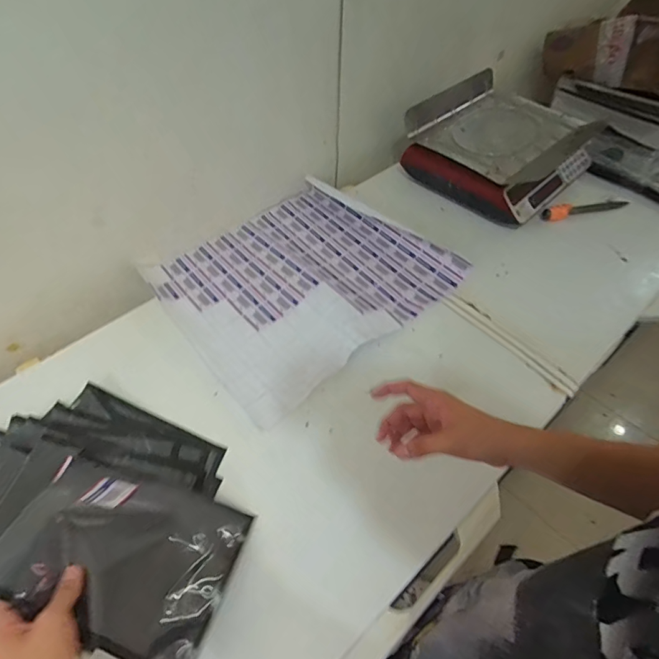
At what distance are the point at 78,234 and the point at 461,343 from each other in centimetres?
71.6

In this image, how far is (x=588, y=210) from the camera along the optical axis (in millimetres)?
918

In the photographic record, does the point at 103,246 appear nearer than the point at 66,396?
No

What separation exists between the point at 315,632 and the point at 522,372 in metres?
0.49

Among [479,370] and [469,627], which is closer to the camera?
[469,627]

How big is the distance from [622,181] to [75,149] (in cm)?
110.6

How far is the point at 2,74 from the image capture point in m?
0.67

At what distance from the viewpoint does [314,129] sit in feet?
3.12

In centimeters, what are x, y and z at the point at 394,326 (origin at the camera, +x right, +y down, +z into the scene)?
(11.7, -0.6, 78.1)

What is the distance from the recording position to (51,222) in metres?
0.77

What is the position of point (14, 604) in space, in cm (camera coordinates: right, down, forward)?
(-29.9, 26.0, 41.1)

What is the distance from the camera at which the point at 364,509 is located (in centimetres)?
61.4

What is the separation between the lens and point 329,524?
0.60 meters

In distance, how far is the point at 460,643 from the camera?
39.8 cm

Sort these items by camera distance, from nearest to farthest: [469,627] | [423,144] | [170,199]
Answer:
[469,627], [170,199], [423,144]

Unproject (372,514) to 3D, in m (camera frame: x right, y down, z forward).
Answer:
(0.060, 0.261, 0.613)

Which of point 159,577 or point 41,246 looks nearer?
point 159,577

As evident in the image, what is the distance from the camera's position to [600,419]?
174.6 centimetres

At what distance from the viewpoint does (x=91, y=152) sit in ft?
2.48

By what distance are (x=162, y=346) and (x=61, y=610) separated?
16.47 inches

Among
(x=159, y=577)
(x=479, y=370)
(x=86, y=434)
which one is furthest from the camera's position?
(x=479, y=370)

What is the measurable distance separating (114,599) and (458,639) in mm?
346

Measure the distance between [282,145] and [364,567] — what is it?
2.667ft
